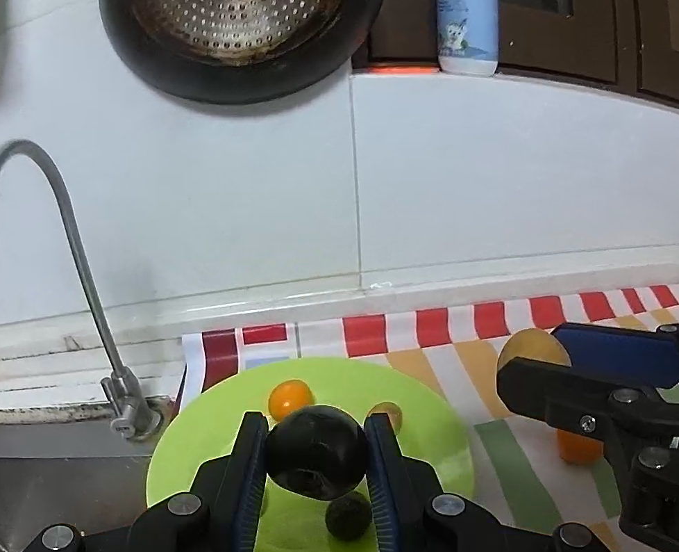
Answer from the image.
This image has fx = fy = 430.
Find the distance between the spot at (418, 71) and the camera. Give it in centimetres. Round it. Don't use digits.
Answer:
Thirty-five centimetres.
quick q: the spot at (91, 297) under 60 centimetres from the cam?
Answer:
Yep.
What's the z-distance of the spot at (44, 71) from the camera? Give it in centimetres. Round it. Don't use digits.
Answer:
Twenty-seven centimetres.
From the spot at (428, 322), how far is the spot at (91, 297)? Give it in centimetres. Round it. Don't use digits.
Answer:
Thirty centimetres.
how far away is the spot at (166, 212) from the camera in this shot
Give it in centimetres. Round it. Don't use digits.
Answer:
Thirty-five centimetres.
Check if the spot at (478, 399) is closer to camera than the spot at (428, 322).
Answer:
Yep.
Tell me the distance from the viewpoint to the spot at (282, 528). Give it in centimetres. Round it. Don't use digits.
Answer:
Twenty-two centimetres.
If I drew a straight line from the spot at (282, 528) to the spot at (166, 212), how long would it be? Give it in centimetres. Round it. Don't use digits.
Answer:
Twenty-seven centimetres.
